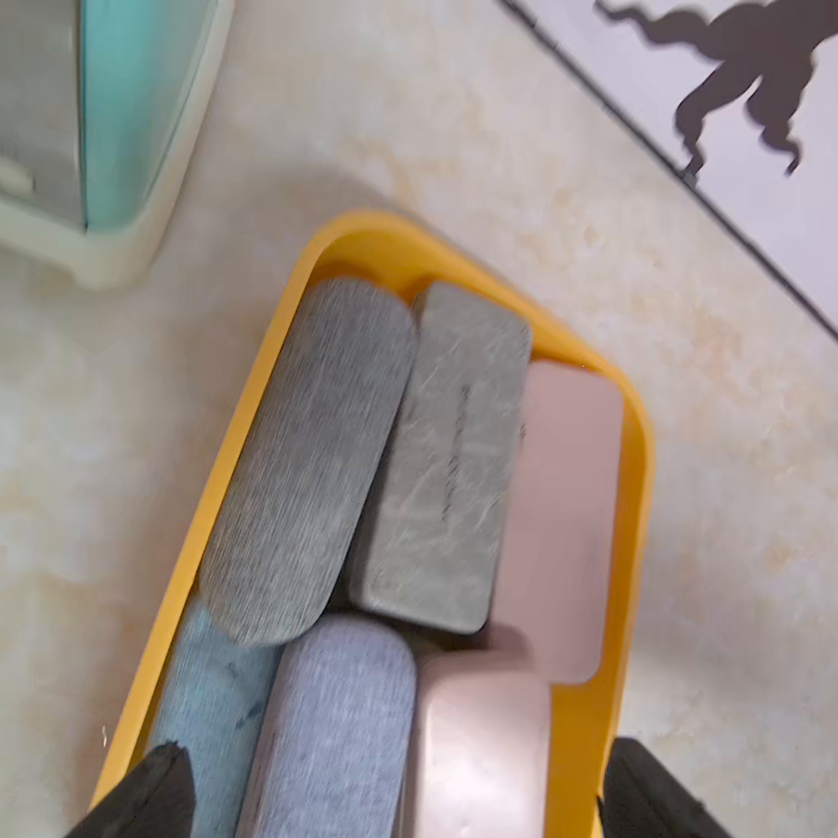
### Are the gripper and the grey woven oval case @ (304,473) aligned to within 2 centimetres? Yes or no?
No.

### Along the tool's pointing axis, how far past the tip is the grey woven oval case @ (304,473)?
14.0 centimetres.

